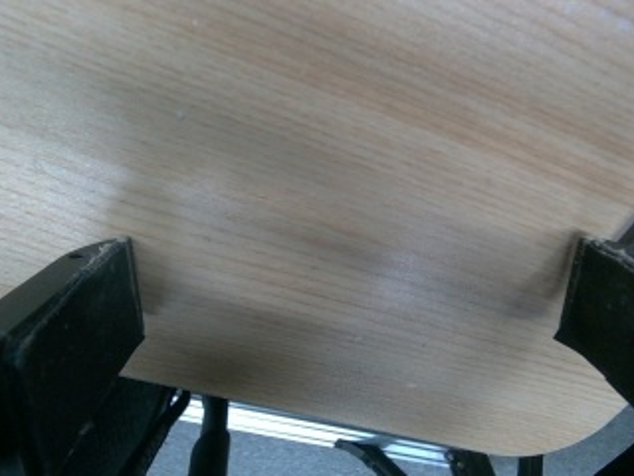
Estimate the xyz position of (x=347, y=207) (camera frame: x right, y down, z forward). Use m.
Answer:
(0.006, -0.006, 0.086)

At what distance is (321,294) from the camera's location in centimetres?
9.6

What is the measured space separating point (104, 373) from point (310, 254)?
4.3 cm

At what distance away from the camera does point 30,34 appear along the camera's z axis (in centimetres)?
7.1

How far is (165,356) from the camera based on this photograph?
4.13 inches

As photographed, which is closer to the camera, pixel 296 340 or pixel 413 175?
pixel 413 175

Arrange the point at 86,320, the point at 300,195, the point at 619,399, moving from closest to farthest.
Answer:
the point at 86,320
the point at 300,195
the point at 619,399

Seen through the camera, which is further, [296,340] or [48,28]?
[296,340]

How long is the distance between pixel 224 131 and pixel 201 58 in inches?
0.50

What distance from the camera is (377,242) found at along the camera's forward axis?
0.089 meters

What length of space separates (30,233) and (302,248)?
0.056 metres

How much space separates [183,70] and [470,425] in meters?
0.112

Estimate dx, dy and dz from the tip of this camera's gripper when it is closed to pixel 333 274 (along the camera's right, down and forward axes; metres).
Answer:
(-0.008, 0.001, -0.019)

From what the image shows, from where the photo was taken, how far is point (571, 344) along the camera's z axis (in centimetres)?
9.1

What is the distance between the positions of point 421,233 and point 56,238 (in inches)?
2.95

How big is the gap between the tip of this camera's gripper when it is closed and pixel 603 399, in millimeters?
75

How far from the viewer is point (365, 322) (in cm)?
10.0

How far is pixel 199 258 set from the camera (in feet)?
0.300

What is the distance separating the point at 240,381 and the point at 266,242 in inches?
1.63

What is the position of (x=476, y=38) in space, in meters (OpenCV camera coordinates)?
(0.026, -0.033, 0.070)

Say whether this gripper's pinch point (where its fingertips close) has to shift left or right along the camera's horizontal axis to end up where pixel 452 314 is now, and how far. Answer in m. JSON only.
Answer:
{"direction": "right", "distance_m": 0.020}

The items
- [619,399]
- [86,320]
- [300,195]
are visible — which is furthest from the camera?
[619,399]

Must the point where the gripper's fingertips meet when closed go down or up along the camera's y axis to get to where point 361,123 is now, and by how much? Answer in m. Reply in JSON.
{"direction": "up", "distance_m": 0.027}

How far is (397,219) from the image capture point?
0.087 metres

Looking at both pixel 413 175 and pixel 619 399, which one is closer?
pixel 413 175

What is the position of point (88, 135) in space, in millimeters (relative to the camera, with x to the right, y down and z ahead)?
(-42, -19, 79)

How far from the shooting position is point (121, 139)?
0.079m
